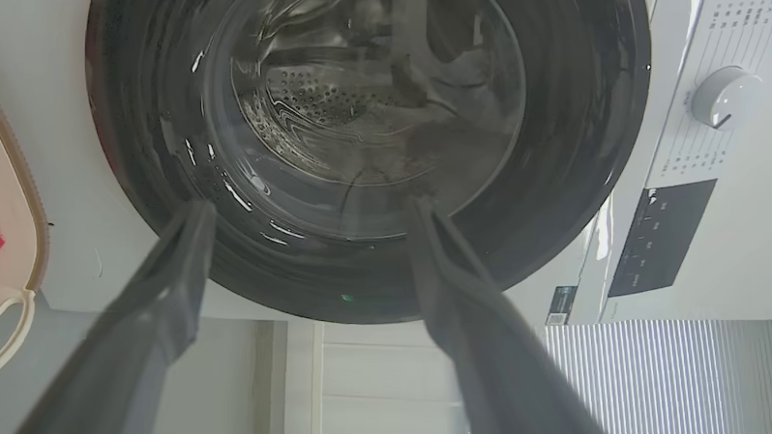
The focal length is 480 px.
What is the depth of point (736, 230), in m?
0.52
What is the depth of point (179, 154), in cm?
46.8
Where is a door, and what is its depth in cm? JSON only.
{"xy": [584, 58], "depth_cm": 38.4}
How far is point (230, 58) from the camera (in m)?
0.47
